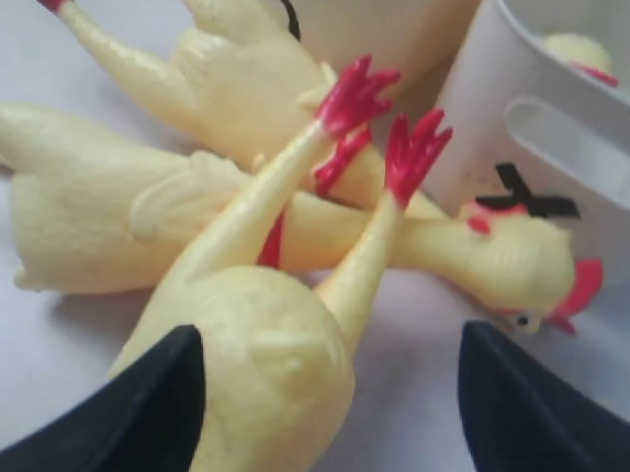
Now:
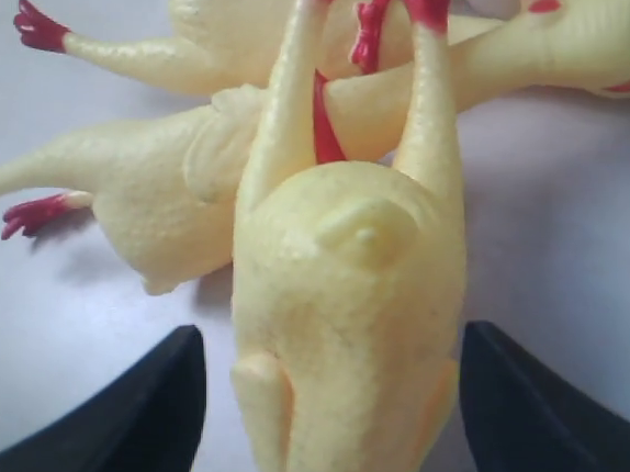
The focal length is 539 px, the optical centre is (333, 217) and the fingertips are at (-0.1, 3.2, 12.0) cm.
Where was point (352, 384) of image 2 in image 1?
out of view
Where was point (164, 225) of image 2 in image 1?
[82, 239]
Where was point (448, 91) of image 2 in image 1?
[386, 254]
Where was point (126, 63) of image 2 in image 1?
[114, 61]
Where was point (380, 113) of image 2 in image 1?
[323, 239]
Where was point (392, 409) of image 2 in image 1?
out of view
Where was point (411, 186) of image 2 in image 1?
[335, 328]
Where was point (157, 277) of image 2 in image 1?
[38, 276]
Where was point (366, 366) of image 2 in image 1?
out of view
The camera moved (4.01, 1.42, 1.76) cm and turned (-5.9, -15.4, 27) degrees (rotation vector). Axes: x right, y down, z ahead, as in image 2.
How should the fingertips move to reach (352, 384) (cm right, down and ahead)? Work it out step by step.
Match in image 1: out of view, so can't triangulate
Depth ≈ 16.1 cm
Right of the camera = (x − centre x) × depth / focal length = (352 − 333) × 16.1 / 539 = 0.6 cm
Down from the camera = (y − centre y) × depth / focal length = (384 − 217) × 16.1 / 539 = 5.0 cm
Offset = (right, down, depth) − fingertips = (0.6, 5.0, 16.1) − (-0.1, 3.2, 12.0) = (0.7, 1.8, 4.1) cm
Is that point where the fingertips would close? no
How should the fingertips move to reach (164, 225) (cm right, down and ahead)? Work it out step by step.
Match in image 1: (82, 239)
Lens distortion: small
With the camera's turn undone = (82, 239) rotated by (5.9, 15.4, -27) degrees = (260, 256)
Shift in x = 260 − 164 = 96 px
Pixels from centre = 260 − 333 = -73 px
Depth = (focal length × move right − pixels from centre × move ahead) / shift = (539 × 4.01 − (-73) × 1.76) / 96 = (2161.39 − (-128.48)) / 96 = 2289.87 / 96 = 23.9 cm
Right of the camera = (x − centre x) × depth / focal length = (164 − 333) × 23.9 / 539 = -7.5 cm
Down from the camera = (y − centre y) × depth / focal length = (225 − 217) × 23.9 / 539 = 0.4 cm
Offset = (right, down, depth) − fingertips = (-7.5, 0.4, 23.9) − (-0.1, 3.2, 12.0) = (-7.4, -2.8, 11.9) cm
Is that point where the fingertips would close? no
